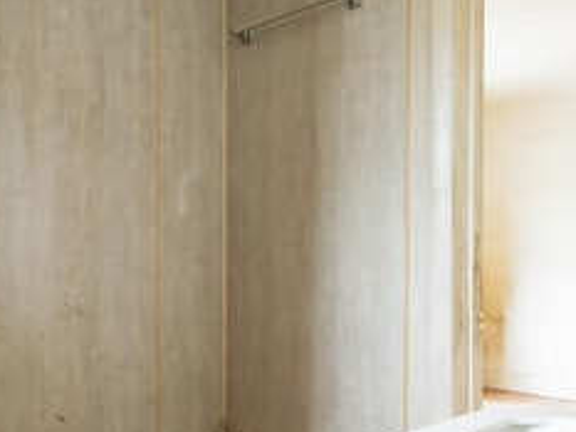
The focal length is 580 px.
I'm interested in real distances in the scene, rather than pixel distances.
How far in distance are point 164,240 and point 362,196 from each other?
68cm

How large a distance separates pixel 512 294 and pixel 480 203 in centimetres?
327

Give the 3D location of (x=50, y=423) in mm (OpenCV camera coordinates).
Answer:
(-683, 603, 1611)

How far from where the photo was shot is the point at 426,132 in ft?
5.26

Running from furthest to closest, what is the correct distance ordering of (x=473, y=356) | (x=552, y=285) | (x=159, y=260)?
(x=552, y=285) > (x=159, y=260) > (x=473, y=356)

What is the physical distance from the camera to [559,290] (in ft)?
14.0

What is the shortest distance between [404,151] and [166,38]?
0.90m

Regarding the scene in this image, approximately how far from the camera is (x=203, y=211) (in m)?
2.05

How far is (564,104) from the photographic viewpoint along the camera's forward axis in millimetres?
4357

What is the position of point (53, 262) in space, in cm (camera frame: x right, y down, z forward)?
(-68, 14, 165)

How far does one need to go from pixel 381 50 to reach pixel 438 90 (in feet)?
0.77

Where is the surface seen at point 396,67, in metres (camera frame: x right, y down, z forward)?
(0.31, -0.41, 1.68)

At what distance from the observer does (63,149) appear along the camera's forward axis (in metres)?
1.69

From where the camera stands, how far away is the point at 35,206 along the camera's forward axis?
1623mm

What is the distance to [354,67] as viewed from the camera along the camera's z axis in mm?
1774

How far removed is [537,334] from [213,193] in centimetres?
327

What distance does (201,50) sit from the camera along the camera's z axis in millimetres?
2085

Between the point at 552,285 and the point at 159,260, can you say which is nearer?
the point at 159,260

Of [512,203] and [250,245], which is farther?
[512,203]

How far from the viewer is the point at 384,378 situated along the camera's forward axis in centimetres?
165

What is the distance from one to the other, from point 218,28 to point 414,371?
1380 mm

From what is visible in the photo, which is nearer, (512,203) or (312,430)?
(312,430)

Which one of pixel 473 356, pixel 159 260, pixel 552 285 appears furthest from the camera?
pixel 552 285
